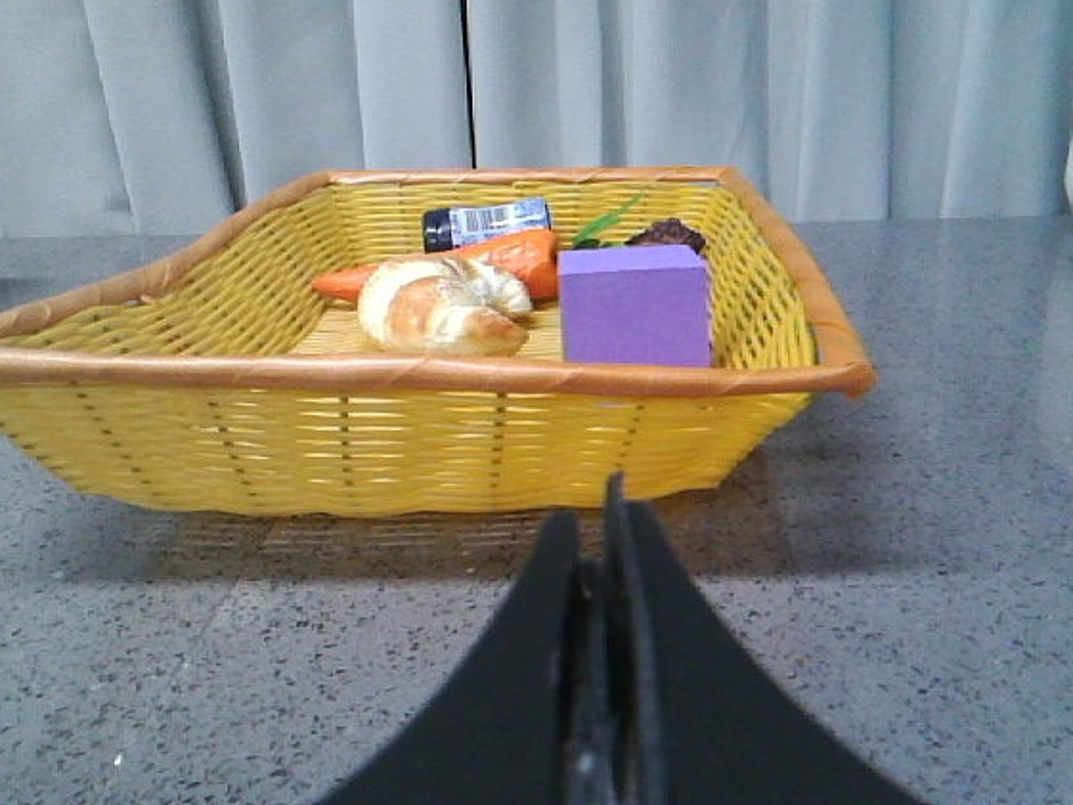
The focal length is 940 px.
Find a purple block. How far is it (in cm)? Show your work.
Position in the image: (635, 303)
Edges: (561, 305), (708, 305)
Span in the image = 708 - 561 = 147 px
Physical span ≈ 5.9 cm
Distance from the camera = focal length · physical span / span in the image = 940 · 5.9 / 147 = 37.7 cm
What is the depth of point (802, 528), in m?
0.329
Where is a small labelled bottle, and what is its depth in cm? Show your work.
Position in the image: (454, 226)
Edges: (423, 233), (548, 208)
Span in the image = √((548 - 423)² + (233 - 208)²) = 127 px
Physical span ≈ 7.8 cm
Distance from the camera = focal length · physical span / span in the image = 940 · 7.8 / 127 = 57.7 cm
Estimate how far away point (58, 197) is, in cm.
77.6
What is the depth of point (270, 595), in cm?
30.1
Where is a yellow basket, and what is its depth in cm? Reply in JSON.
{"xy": [186, 383], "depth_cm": 26.8}
